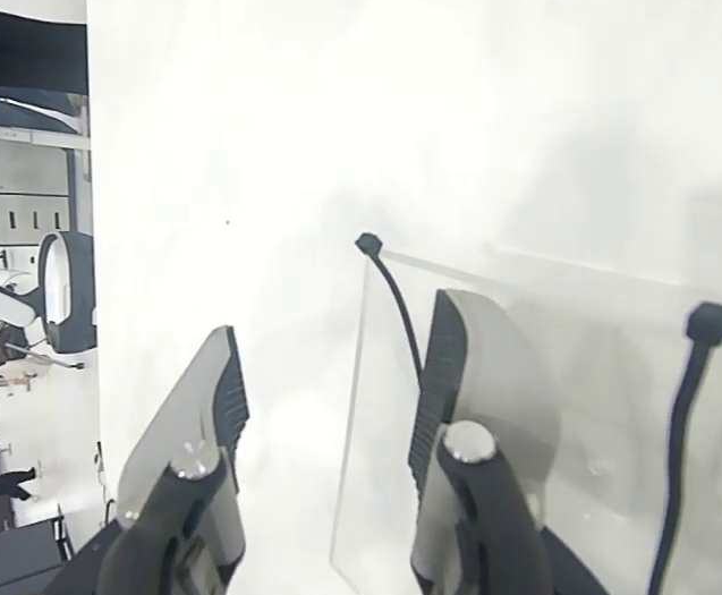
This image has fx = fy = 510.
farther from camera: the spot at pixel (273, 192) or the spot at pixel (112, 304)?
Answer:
spot at pixel (112, 304)
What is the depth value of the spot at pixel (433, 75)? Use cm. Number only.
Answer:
15.7
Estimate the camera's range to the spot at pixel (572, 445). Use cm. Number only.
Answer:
12.7
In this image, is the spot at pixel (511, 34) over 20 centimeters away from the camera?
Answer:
nope
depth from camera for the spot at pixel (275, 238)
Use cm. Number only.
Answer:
22.7
